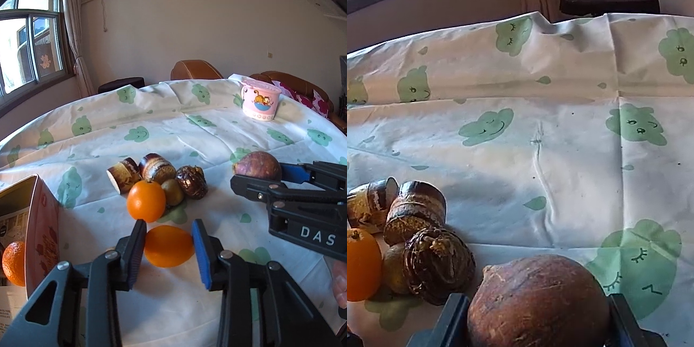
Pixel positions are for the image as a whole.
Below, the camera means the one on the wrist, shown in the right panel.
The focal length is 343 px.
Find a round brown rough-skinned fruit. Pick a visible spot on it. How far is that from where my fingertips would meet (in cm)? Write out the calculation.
Where the fingertips would meet: pixel (537, 307), depth ≈ 12.9 cm
Round brown rough-skinned fruit: pixel (539, 322), depth ≈ 8.8 cm
Ahead = object depth − fingertip depth = 8.8 − 12.9 = -4.1 cm
Right of the fingertips ≈ 0.0 cm
Down from the fingertips ≈ -0.7 cm
Distance = √(ahead² + right² + down²) = √((-4.1)² + 0.0² + (-0.7)²) = 4.2 cm
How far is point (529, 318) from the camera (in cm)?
8.9
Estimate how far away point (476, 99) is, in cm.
31.7
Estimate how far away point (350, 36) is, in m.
1.121
